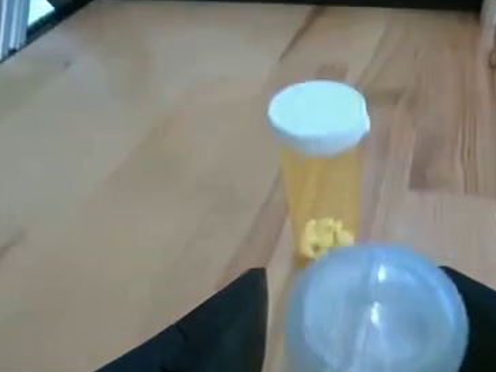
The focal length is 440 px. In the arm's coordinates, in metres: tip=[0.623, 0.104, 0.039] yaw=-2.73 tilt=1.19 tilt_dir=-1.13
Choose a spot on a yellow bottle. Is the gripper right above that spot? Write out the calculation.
Yellow bottle: pixel (319, 168)
Going straight down, the gripper lands at: (355, 356)
Error right in the image: about -0.009 m
Error up in the image: about 0.027 m
Image right, in the arm's axes = (cos(yaw), sin(yaw)) = (cos(-2.73), sin(-2.73)) = (-0.916, -0.400)
Image up, in the arm's axes = (-sin(yaw), cos(yaw)) = (0.400, -0.916)
Move = error right * image right + error up * image up = -0.009 * (-0.916, -0.400) + 0.027 * (0.400, -0.916) = (0.019, -0.021) m
Goal = tip + move = (0.623, 0.104) + (0.019, -0.021) = (0.642, 0.083) m
Distance to move = sqrt(0.019^2 + (-0.021)^2) = 0.028 m
Lined up (within 0.02 m)? 0.028 >= 0.02, so no
